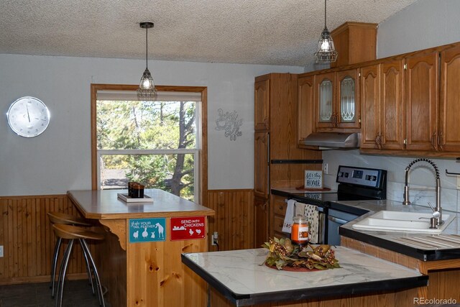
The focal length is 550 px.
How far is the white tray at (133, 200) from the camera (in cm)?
459.4
